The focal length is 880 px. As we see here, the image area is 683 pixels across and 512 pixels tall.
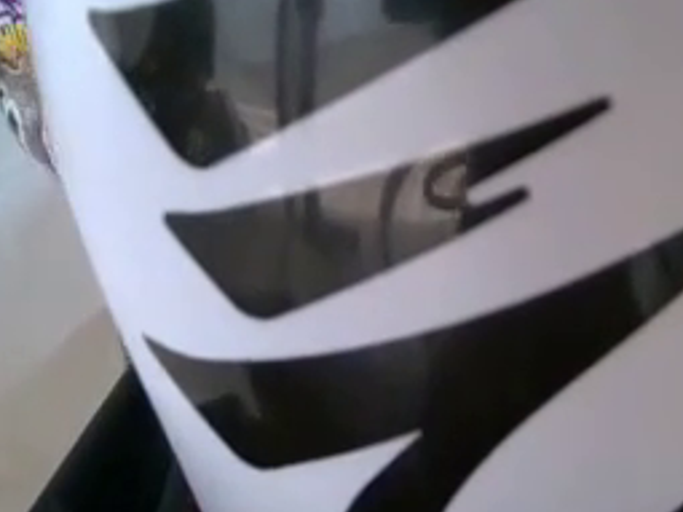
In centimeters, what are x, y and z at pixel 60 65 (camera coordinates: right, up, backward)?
(-1.9, 1.3, -6.1)

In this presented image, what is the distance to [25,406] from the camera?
0.208m

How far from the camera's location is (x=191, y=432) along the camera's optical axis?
0.238 ft

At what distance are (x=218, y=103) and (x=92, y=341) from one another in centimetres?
17.2

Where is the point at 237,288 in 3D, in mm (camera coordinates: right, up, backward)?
(-7, -2, -60)

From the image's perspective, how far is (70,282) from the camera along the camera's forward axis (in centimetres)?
20.6

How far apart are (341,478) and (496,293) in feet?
0.066

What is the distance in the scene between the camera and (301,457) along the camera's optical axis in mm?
65

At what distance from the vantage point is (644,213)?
5.1cm

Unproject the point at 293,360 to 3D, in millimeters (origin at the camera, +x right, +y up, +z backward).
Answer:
(-3, -7, -61)

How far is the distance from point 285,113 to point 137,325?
2.5cm

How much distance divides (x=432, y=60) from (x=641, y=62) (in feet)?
0.037

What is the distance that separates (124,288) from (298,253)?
0.059ft

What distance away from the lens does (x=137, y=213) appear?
0.203 ft

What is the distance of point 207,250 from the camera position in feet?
0.195

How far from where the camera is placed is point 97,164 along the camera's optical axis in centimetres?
6.3

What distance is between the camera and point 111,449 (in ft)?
0.303

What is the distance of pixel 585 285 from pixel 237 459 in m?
0.032
